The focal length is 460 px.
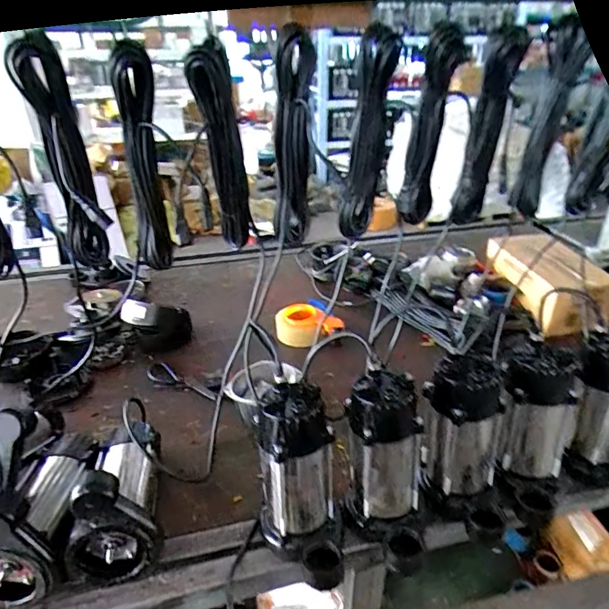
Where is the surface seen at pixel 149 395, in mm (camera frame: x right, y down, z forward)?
(-328, 192, 972)

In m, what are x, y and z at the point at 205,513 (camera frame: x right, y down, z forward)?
(-0.159, 0.335, 0.736)

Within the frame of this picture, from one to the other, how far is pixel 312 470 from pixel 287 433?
7.3 centimetres

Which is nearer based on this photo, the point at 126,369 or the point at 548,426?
the point at 548,426

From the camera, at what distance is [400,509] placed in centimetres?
65.8

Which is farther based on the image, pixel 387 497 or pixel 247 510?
pixel 247 510

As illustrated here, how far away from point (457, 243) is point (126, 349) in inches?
37.56

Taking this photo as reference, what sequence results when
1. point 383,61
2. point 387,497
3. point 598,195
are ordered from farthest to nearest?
point 598,195 > point 383,61 > point 387,497

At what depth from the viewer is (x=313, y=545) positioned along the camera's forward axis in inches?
24.50

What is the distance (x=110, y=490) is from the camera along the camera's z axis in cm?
57.6

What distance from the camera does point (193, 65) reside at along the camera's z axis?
27.42 inches

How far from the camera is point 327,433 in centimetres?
59.7

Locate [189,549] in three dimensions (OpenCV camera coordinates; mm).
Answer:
(-169, 362, 678)

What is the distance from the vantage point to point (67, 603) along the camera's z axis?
0.598m

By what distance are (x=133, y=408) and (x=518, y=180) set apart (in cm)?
84.3

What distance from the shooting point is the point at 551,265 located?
108.9 cm

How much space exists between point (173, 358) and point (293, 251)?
0.583 metres

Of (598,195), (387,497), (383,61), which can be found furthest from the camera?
(598,195)

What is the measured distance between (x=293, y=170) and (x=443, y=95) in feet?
0.938

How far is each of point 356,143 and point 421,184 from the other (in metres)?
0.163

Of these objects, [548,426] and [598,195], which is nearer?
[548,426]

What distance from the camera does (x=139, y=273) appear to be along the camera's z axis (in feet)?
4.486

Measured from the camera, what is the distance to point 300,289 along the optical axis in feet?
5.088
